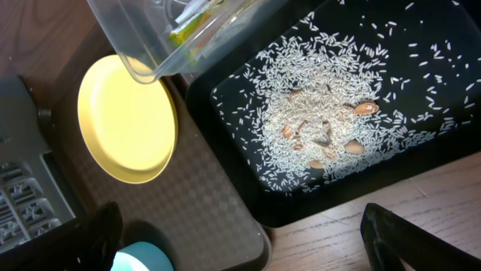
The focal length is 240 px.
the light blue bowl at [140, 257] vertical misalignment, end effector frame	0.246 m down
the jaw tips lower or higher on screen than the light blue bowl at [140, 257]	higher
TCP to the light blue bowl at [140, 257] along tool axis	0.180 m
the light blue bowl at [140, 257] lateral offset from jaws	0.147 m left
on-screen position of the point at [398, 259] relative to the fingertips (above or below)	below
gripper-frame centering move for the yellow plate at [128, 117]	0.167 m left / 0.057 m down
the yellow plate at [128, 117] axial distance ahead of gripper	0.269 m
